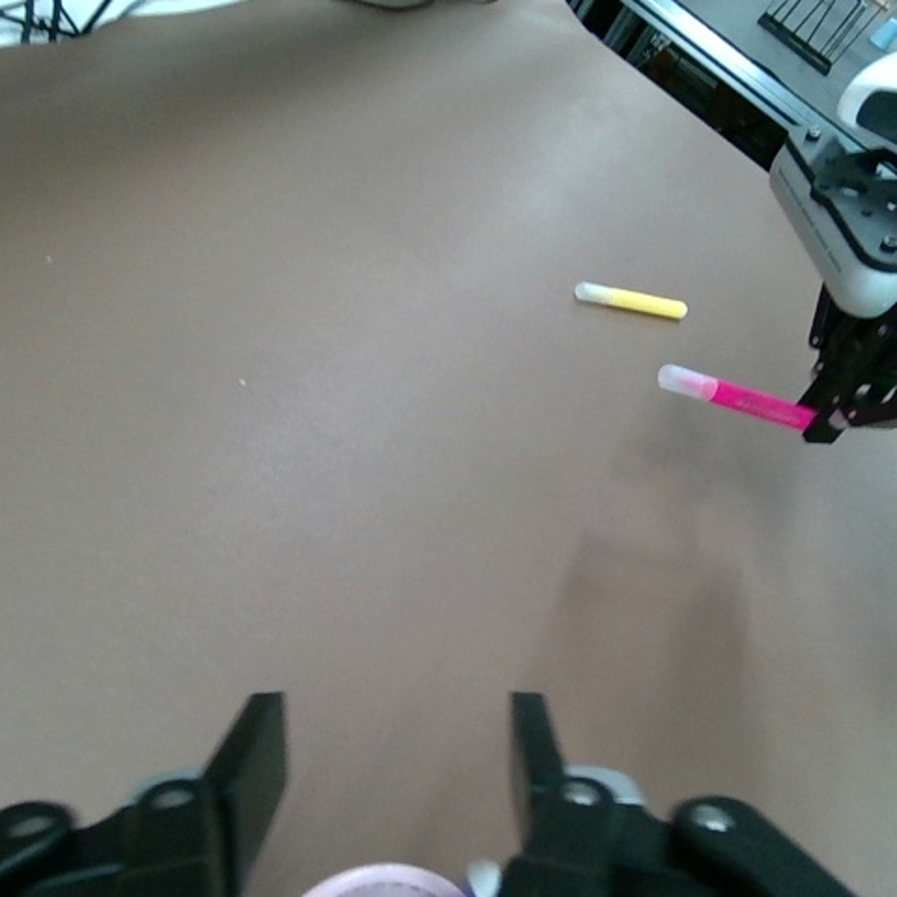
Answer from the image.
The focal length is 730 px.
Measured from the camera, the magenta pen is 44.7 cm away.
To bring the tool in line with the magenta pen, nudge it right.
